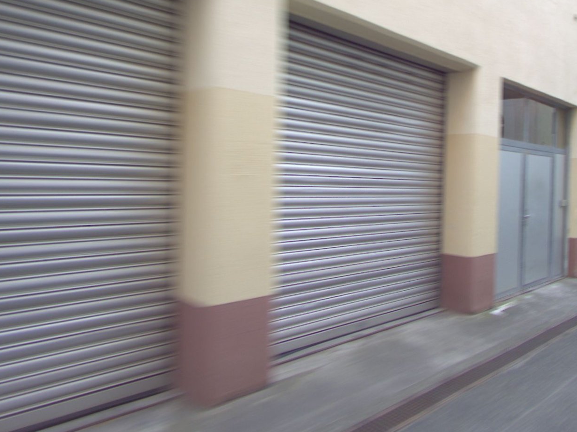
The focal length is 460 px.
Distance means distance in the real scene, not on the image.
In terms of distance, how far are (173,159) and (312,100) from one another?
4.54 feet

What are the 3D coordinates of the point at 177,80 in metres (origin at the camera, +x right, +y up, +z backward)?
(-0.79, 0.94, -3.39)

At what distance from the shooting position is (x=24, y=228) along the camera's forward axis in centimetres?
290

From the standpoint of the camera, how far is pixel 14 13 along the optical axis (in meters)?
2.77

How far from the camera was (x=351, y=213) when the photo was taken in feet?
14.9

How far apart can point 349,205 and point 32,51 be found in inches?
110

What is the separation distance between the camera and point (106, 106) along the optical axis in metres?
3.12

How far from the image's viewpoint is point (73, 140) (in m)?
3.02

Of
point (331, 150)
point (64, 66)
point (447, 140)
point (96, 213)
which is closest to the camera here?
point (64, 66)

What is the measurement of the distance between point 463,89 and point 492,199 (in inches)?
52.5

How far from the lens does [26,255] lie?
289 centimetres

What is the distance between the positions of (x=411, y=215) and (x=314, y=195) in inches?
58.1

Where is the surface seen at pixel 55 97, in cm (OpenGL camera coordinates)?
(-140, 69, -294)

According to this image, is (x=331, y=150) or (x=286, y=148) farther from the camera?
(x=331, y=150)

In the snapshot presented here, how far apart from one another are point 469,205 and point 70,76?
426 centimetres

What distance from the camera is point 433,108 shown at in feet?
17.7

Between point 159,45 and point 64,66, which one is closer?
point 64,66

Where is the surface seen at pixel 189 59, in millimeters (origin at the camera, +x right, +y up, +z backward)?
(-682, 1057, -3278)

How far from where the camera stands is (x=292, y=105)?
4006 millimetres

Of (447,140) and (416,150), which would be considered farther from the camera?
(447,140)

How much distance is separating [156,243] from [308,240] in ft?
4.53

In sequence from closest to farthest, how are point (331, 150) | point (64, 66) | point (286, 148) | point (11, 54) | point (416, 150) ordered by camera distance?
point (11, 54) < point (64, 66) < point (286, 148) < point (331, 150) < point (416, 150)

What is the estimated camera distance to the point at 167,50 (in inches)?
130
